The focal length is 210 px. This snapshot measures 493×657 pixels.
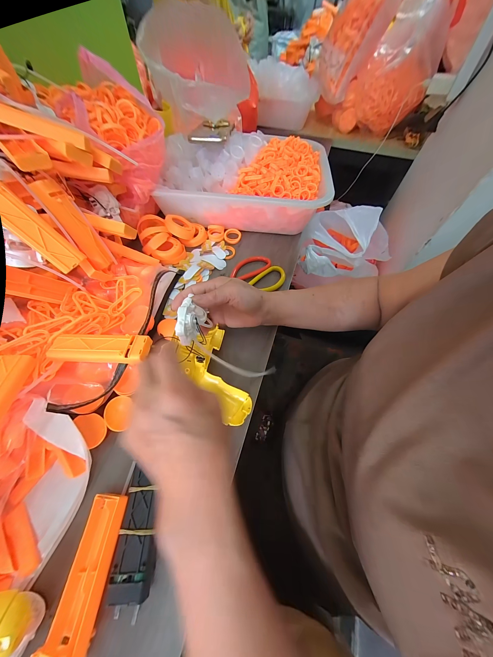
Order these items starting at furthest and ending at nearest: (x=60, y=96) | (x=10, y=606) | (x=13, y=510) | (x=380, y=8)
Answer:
(x=380, y=8) > (x=60, y=96) > (x=13, y=510) > (x=10, y=606)

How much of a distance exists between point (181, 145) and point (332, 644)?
75.5 centimetres

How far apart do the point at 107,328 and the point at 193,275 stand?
0.17m

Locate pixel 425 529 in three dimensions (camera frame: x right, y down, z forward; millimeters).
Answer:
(104, 117, 123)

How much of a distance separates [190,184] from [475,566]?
22.98 inches

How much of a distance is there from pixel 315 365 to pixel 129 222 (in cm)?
45.3

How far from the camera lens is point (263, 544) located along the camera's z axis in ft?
0.99

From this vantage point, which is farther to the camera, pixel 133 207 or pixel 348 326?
pixel 133 207

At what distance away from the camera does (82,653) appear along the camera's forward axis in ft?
0.51

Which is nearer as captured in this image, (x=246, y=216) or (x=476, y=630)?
(x=476, y=630)

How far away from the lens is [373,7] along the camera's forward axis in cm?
58.7

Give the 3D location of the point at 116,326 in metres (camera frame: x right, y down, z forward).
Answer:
(-0.182, -0.003, 0.295)

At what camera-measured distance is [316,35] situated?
1112 millimetres

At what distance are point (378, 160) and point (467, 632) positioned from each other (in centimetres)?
102.7

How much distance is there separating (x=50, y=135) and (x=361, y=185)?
37.03 inches

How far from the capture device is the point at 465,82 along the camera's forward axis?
501mm

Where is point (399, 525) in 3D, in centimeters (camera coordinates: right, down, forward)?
(9.7, 12.4, 13.3)

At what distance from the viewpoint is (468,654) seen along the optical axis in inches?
4.03

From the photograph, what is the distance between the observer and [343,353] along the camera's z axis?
1.454 feet

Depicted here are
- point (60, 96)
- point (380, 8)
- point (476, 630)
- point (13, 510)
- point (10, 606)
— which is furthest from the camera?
point (380, 8)

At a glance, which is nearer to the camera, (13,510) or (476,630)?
(476,630)

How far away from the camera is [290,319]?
0.31m

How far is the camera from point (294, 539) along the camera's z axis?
28.7 centimetres
